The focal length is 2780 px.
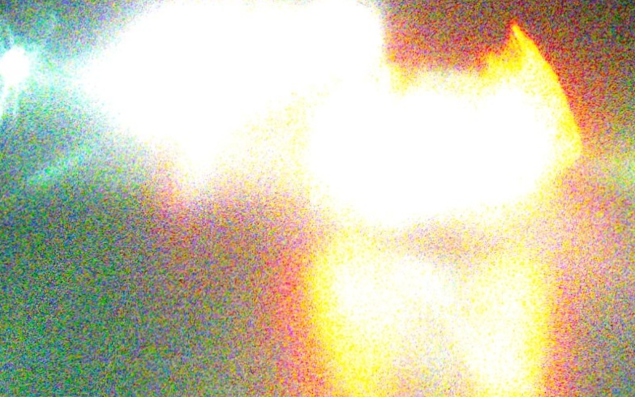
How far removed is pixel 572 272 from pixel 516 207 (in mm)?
665

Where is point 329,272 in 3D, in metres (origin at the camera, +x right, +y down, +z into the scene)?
(0.09, 0.57, 21.51)

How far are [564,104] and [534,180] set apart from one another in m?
0.64

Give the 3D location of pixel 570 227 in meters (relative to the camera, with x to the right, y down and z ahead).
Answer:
(1.96, 0.22, 21.58)

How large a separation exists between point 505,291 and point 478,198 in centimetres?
74

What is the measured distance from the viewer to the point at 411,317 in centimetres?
2164

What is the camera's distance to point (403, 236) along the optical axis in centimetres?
2150

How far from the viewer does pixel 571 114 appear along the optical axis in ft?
70.7

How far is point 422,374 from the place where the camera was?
21.6 meters

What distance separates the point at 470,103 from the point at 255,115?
41.1 meters

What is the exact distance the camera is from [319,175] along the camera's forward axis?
21.6m

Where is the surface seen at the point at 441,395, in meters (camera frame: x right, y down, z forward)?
(0.96, 1.52, 21.62)

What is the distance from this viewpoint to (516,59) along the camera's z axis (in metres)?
21.6

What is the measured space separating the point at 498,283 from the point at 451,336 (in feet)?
1.80

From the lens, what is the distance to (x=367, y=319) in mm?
21491

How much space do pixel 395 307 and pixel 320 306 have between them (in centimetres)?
58

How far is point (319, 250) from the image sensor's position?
70.8 feet

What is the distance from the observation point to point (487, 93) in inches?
850
